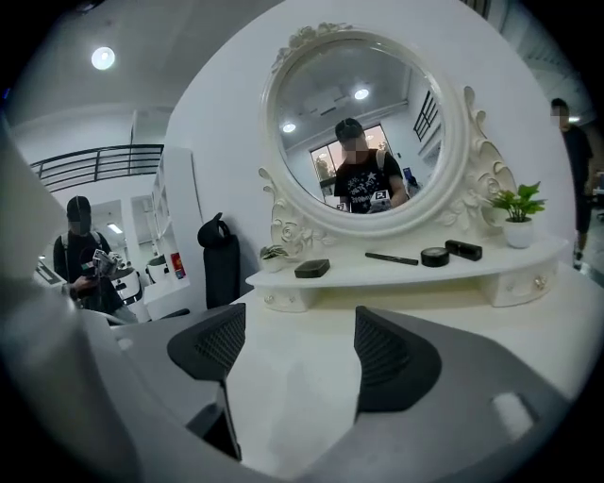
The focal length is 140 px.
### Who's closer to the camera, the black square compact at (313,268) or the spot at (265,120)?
The black square compact at (313,268).

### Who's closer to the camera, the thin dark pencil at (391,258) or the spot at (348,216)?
The thin dark pencil at (391,258).

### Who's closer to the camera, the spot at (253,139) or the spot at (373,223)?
The spot at (373,223).

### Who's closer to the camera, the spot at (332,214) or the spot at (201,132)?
The spot at (332,214).

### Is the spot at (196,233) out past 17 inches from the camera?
Yes.

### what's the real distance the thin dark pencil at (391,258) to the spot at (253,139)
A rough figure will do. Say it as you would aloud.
Twenty-six inches.

